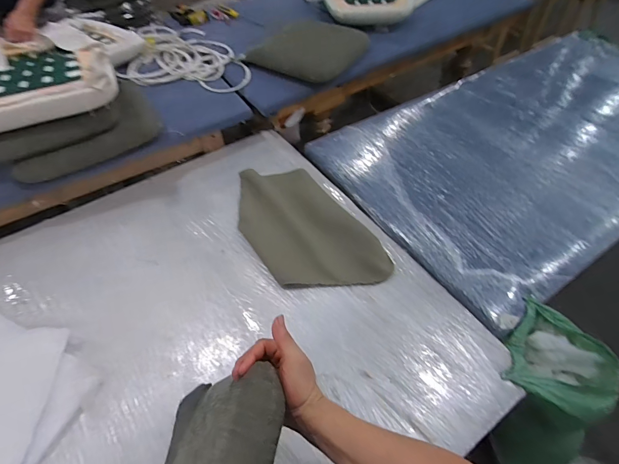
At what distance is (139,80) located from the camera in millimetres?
1368

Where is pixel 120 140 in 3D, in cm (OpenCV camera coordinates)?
(-59.6, -29.0, 107.0)

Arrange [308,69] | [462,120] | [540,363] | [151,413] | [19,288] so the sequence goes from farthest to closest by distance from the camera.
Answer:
1. [462,120]
2. [308,69]
3. [19,288]
4. [540,363]
5. [151,413]

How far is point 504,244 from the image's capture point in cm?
97.7

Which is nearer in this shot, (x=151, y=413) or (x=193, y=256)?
(x=151, y=413)

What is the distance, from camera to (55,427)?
72.1 cm

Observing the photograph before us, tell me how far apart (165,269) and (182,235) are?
0.115 meters

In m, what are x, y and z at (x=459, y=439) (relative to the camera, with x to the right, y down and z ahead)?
(0.312, 0.432, 0.706)

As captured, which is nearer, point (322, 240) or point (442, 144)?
point (322, 240)

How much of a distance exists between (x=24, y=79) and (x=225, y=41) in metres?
0.799

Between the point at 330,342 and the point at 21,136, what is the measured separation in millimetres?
1018

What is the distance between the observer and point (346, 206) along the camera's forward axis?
1068 millimetres

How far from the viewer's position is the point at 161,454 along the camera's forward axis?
69.7cm

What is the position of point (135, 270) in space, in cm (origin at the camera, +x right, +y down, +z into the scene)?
(-49.2, 11.0, 96.0)

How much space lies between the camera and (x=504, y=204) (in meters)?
1.080

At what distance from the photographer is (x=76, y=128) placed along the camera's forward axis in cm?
98.4

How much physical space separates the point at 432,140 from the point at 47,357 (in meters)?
1.383

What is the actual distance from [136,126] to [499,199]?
119.2 cm

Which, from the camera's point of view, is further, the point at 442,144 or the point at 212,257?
the point at 442,144

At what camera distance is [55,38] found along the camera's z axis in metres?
1.109

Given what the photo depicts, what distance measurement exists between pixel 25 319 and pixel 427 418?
102.9cm

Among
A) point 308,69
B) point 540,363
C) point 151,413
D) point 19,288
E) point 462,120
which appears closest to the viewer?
point 151,413

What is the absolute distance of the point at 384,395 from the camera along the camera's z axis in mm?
756
